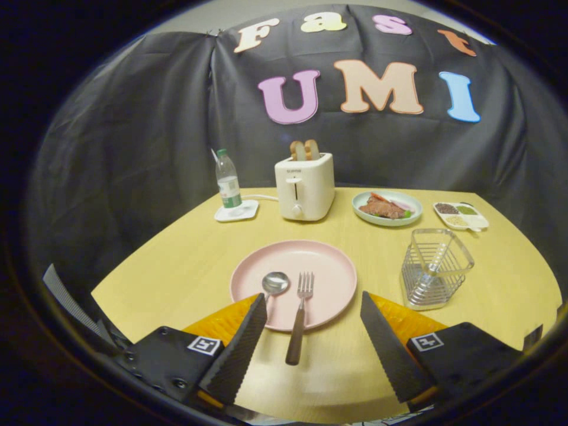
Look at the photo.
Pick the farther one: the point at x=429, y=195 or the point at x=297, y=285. point at x=429, y=195
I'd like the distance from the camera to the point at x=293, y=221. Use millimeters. 537
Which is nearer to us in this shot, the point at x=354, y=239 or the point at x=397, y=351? point at x=397, y=351
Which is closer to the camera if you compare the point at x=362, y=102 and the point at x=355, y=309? point at x=355, y=309
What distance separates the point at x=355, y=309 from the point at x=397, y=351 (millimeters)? 211
